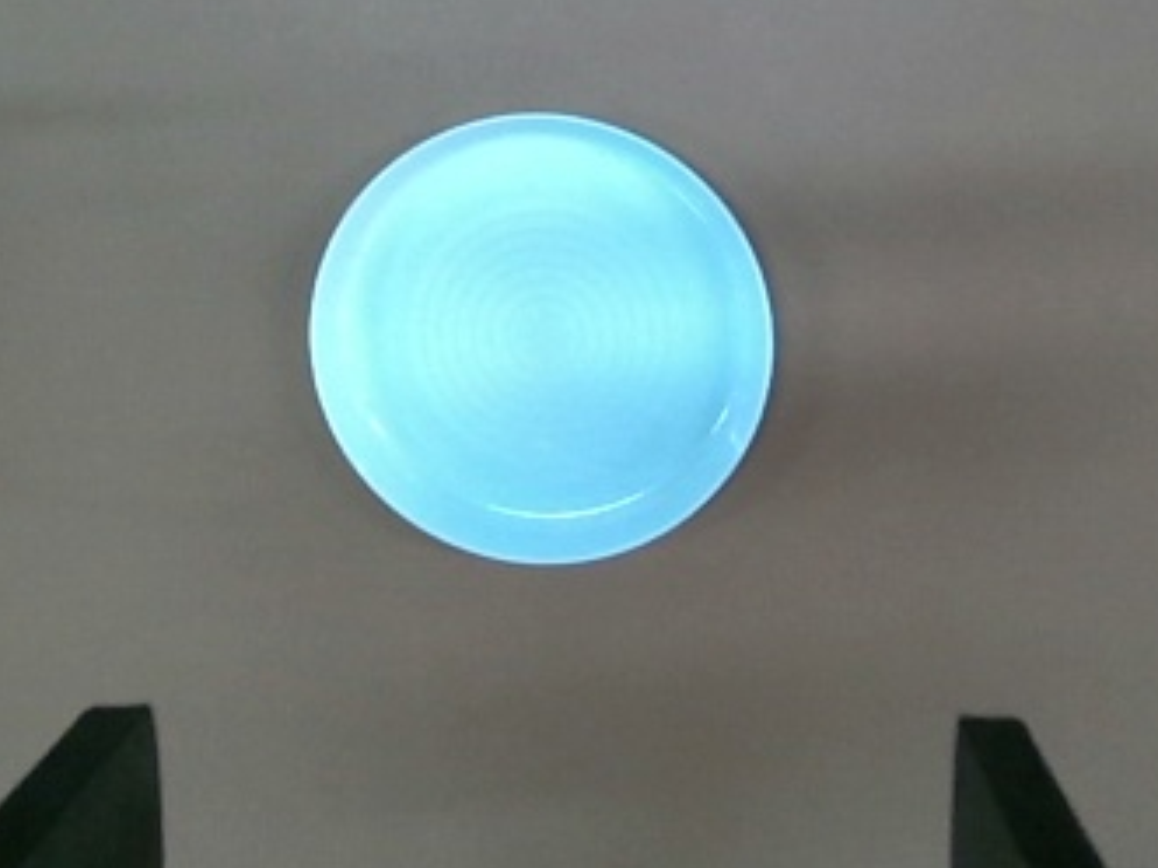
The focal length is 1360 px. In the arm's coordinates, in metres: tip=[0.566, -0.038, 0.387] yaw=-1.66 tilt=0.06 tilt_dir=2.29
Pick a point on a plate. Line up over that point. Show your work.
Plate: at (537, 306)
Spot straight below the gripper: (665, 251)
Gap right in the image ≈ -0.052 m
Gap up in the image ≈ -0.022 m
Image right, in the arm's axes = (cos(yaw), sin(yaw)) = (cos(-1.66), sin(-1.66)) = (-0.089, -0.996)
Image up, in the arm's axes = (-sin(yaw), cos(yaw)) = (0.996, -0.089)
Move = gap right * image right + gap up * image up = -0.052 * (-0.089, -0.996) + (-0.022) * (0.996, -0.089) = (-0.017, 0.054) m
Goal = tip + move = (0.566, -0.038) + (-0.017, 0.054) = (0.549, 0.016) m
Length of the move = sqrt((-0.017)^2 + 0.054^2) = 0.057 m
Already lined up (within 0.02 m)? 0.057 >= 0.02, so no
